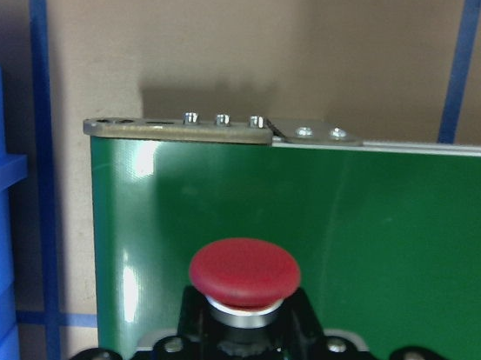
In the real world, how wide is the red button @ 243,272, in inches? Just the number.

1.5

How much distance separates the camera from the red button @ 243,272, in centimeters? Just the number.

14.1

